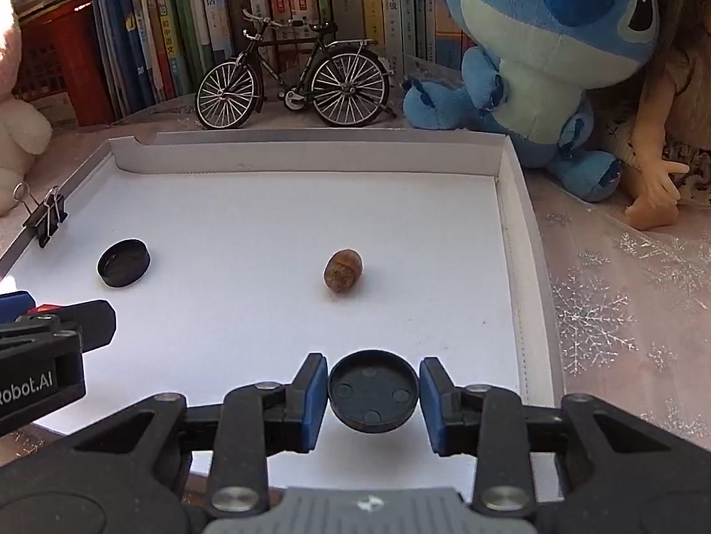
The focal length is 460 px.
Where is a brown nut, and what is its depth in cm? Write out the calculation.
Location: (344, 270)
Edge pixels: (329, 289), (356, 252)
Size in the image = sqrt((356 - 329)**2 + (289 - 252)**2) = 46 px
True size ~ 2.3 cm
Distance from the camera = focal length * true size / size in the image = 460 * 2.3 / 46 = 23.0 cm
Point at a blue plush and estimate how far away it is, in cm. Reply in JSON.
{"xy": [546, 27], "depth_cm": 22.8}
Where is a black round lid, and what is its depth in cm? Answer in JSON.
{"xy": [373, 398], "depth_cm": 14.6}
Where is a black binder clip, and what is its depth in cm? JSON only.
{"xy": [46, 222], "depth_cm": 25.2}
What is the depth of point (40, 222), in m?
0.245
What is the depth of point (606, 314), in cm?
21.5
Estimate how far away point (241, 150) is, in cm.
30.9
